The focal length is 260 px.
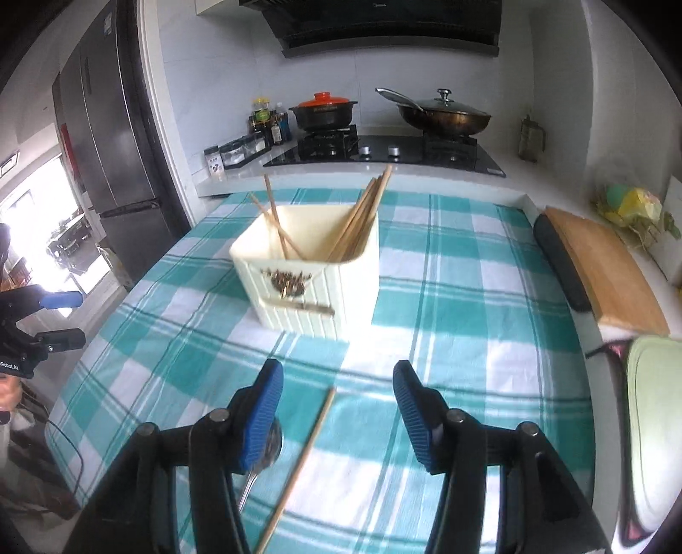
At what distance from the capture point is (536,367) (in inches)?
10.08

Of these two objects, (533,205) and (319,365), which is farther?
(533,205)

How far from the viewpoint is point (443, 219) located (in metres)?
0.520

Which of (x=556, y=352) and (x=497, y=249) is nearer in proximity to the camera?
(x=556, y=352)

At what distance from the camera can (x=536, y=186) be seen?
0.531 meters

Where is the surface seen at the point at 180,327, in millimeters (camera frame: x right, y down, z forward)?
(-262, 54, 380)

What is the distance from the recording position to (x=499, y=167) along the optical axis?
2.017 ft

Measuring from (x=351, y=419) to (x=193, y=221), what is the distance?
0.884 m

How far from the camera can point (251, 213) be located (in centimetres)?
64.5

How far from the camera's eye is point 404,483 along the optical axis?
19.9 cm

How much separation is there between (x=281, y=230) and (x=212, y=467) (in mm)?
332

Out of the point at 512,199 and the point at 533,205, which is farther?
the point at 512,199

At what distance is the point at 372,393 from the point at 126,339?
1.464 ft

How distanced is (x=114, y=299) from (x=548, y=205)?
2601mm

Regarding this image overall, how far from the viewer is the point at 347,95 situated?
36.01 inches

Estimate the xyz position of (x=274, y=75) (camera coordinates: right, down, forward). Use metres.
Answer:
(-0.295, -1.042, 0.893)

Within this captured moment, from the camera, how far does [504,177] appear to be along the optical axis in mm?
567

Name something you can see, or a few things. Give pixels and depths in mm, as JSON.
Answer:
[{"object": "loose chopstick", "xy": [301, 463], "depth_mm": 224}]
